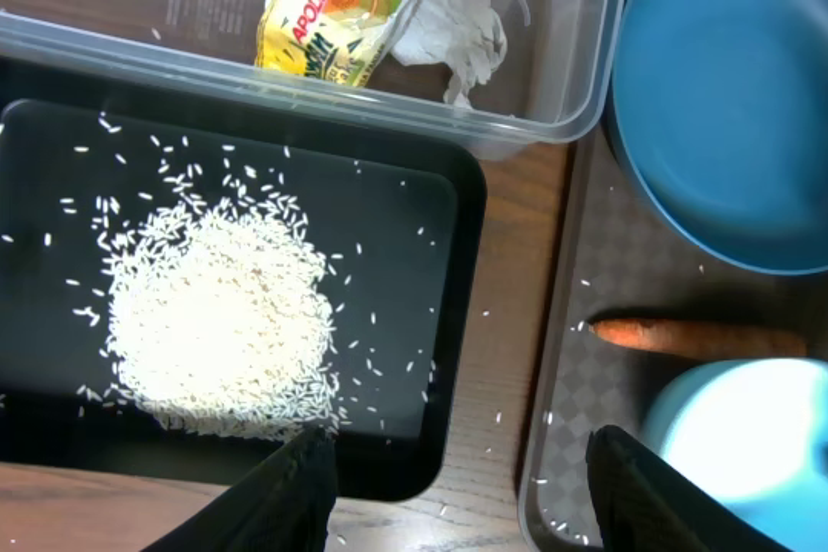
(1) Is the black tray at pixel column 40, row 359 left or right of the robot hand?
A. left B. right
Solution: A
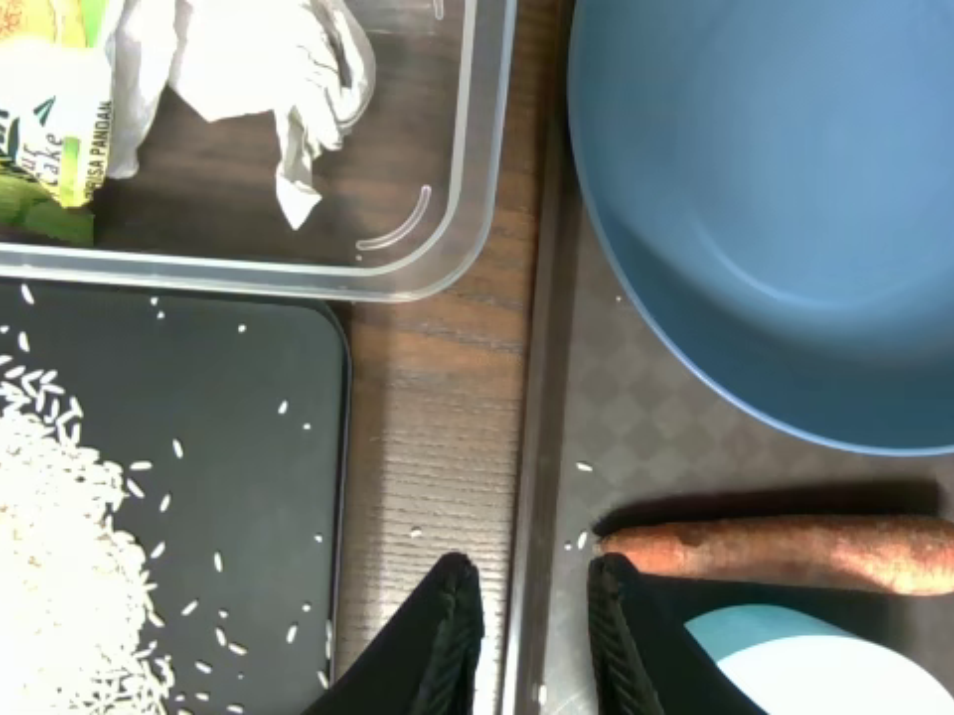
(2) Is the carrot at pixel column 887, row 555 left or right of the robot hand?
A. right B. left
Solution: A
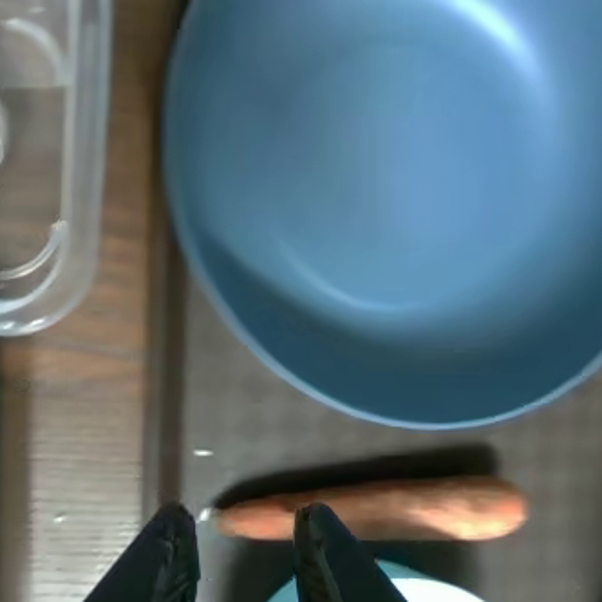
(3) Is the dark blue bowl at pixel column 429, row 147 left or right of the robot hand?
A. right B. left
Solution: A
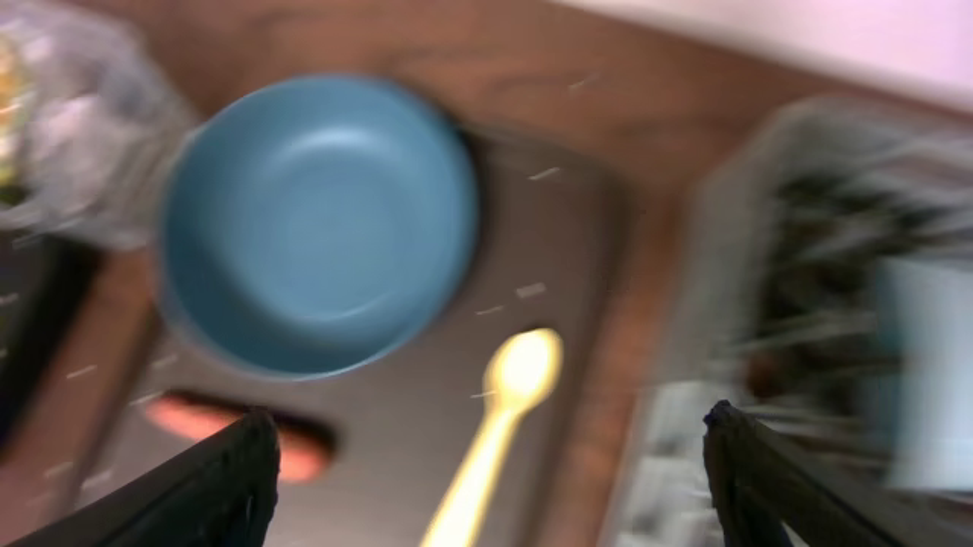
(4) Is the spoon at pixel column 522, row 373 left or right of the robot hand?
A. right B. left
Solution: A
